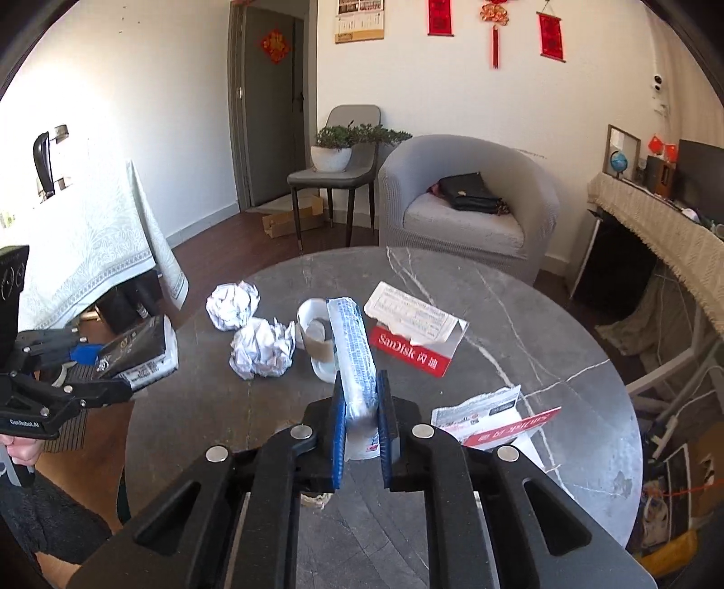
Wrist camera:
In camera coordinates, the grey armchair @ (465, 208) has a depth of 1.058 metres.
From where the picture was taken, the potted plant @ (336, 149) is about 1.235 metres away.
The distance between the lens and the spot at pixel (345, 271) is 0.350 metres.
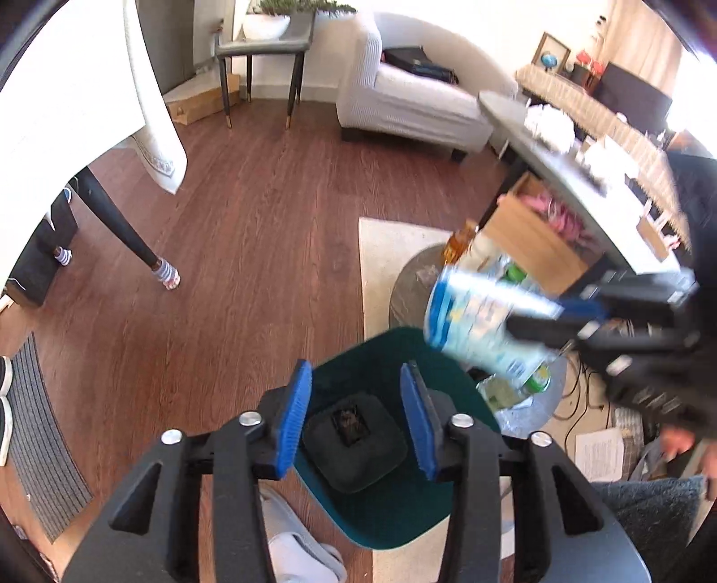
In camera coordinates, the dark green bin @ (386, 498) has a depth of 0.349 metres.
From where the picture was taken, the spot at pixel (371, 497) is about 0.384 metres away.
The distance between the lens and the wood floor @ (251, 233) is 0.720 metres.
